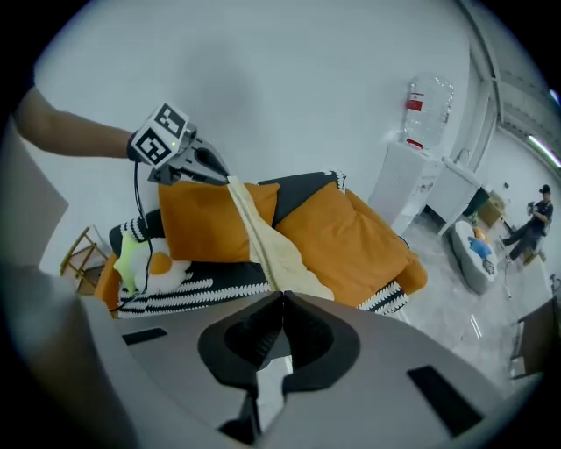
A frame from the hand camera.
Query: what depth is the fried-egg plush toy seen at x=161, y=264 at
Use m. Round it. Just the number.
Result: 0.53
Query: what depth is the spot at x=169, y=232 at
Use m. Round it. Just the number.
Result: 0.51
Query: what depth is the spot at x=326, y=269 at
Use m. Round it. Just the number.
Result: 0.47
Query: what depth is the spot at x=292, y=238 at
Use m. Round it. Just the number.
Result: 0.60
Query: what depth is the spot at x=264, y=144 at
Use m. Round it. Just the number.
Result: 0.53
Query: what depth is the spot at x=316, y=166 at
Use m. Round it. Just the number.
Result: 0.68
